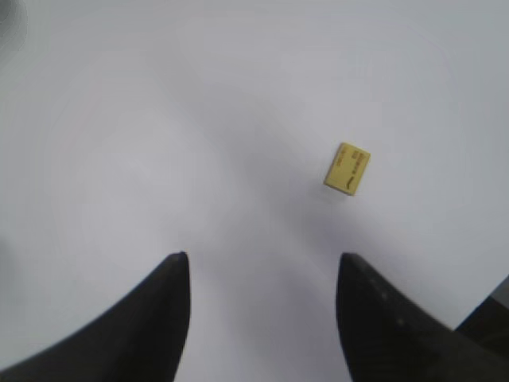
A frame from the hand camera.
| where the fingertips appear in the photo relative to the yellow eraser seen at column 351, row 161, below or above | below |
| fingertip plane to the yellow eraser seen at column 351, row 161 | 15.7 cm |
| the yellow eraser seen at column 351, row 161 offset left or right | 6.3 cm to the right |
